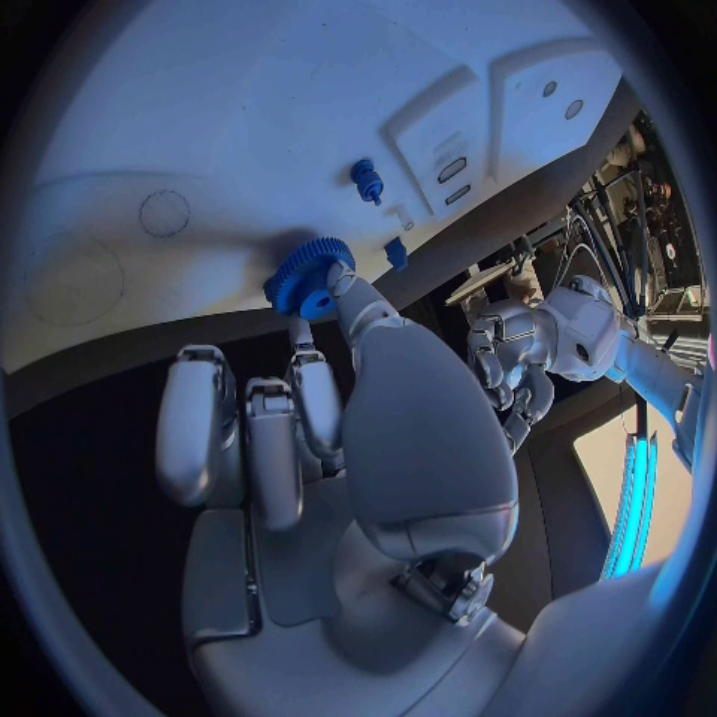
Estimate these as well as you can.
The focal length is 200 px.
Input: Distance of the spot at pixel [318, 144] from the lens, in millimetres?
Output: About 70 mm.
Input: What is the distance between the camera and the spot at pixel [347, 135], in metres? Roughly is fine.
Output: About 0.07 m.
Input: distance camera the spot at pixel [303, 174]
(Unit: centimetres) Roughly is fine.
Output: About 8 cm.
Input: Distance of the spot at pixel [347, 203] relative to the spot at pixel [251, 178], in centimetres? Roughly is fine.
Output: About 6 cm.
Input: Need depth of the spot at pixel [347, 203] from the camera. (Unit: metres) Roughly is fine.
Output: About 0.12 m.
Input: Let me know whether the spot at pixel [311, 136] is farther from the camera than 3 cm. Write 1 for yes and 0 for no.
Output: 1
